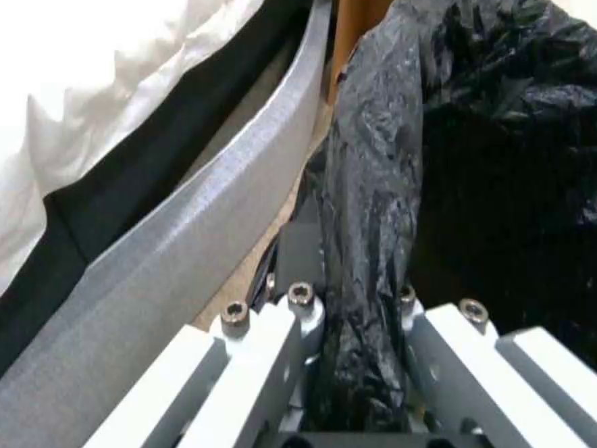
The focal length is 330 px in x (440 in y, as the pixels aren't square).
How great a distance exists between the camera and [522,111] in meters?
0.166

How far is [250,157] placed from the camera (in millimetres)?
547

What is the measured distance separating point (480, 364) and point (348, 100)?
75 millimetres

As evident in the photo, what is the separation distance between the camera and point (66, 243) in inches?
14.04

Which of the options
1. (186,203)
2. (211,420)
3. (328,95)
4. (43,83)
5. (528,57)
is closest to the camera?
(211,420)

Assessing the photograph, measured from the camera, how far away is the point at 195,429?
6.4cm

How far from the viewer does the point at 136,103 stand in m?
0.323

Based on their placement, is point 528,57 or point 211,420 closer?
point 211,420

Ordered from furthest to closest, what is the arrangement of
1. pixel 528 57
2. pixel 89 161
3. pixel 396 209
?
pixel 89 161 > pixel 528 57 > pixel 396 209

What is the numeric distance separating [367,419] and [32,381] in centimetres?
41.3

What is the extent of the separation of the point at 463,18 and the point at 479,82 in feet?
0.085

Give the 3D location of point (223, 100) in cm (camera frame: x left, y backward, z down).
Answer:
(13.3, -57.9, -16.4)

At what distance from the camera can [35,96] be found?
0.720 ft

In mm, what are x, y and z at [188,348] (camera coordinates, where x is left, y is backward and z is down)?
(27, -82, 23)

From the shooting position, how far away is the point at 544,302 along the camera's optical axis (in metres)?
0.205

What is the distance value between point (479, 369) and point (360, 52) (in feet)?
0.309

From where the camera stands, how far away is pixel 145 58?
11.88 inches

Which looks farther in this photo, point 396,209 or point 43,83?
point 43,83

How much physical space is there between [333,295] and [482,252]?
0.152 meters

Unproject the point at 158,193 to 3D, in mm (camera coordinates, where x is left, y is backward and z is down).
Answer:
(202, -475, -33)

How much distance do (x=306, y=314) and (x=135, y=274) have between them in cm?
39.1

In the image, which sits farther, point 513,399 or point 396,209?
point 396,209

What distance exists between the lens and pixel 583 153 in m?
0.166
